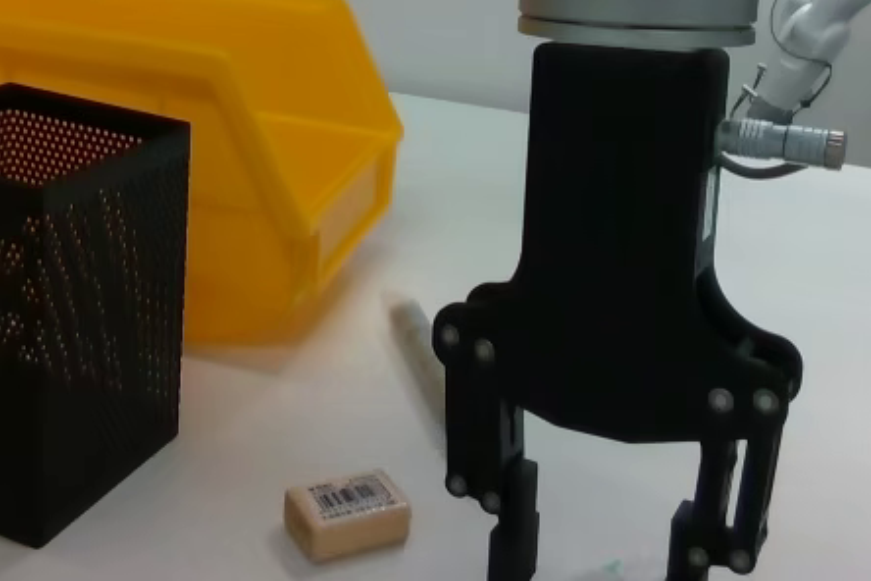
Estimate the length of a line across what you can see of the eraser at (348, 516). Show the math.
Actual span ~ 3.6 cm
Opposite edges: (287, 530), (408, 503)
Span in pixels = sqrt((408 - 287)**2 + (530 - 503)**2) = 124 px
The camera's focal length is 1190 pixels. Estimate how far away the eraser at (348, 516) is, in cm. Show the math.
Depth = focal length * actual span / span in pixels = 1190 * 3.6 / 124 = 34.5 cm
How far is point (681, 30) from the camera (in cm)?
22.4
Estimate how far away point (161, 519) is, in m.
0.357
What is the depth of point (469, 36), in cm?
84.4
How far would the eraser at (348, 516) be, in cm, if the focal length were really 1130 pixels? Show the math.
Depth = focal length * actual span / span in pixels = 1130 * 3.6 / 124 = 32.8 cm
